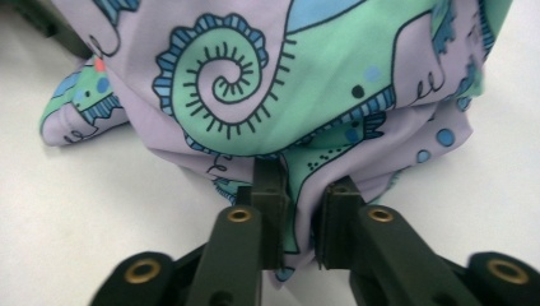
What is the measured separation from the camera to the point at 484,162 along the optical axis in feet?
0.427

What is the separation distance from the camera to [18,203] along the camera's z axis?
0.110 metres

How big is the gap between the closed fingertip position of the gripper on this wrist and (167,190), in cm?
5.3

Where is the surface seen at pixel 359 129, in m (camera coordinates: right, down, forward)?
(0.024, -0.006, 0.073)

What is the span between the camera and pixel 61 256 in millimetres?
101

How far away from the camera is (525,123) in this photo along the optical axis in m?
0.145

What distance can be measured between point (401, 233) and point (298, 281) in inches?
1.58

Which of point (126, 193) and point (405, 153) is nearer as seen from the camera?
point (405, 153)

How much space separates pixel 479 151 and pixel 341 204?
0.343 ft

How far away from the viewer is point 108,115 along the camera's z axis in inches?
4.67

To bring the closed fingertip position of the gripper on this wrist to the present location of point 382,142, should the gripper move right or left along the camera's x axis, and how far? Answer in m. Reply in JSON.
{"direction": "right", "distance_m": 0.021}

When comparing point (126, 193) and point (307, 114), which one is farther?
point (126, 193)

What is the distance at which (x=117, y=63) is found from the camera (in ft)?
0.210

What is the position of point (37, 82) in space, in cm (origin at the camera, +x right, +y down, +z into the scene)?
(-12.5, -3.8, 14.8)

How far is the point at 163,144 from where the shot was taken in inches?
3.06

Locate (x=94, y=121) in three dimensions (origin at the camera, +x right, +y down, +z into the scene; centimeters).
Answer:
(-7.8, -1.4, 12.2)

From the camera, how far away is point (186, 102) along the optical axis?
6.5cm

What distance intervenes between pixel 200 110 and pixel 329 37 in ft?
0.107

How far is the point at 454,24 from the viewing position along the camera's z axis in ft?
0.223

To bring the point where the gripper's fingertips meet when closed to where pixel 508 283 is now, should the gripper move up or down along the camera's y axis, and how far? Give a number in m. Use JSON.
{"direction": "down", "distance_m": 0.018}

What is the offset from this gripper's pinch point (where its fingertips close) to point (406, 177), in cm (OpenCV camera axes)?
(5.4, 0.5, 1.3)

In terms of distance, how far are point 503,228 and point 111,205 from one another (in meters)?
0.161

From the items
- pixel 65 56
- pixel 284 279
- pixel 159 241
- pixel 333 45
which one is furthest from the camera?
pixel 65 56

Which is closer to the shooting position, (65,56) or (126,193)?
(126,193)

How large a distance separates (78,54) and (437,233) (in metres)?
0.204

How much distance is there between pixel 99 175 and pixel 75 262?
0.117 feet

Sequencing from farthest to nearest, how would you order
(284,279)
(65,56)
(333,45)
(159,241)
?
(65,56), (159,241), (284,279), (333,45)
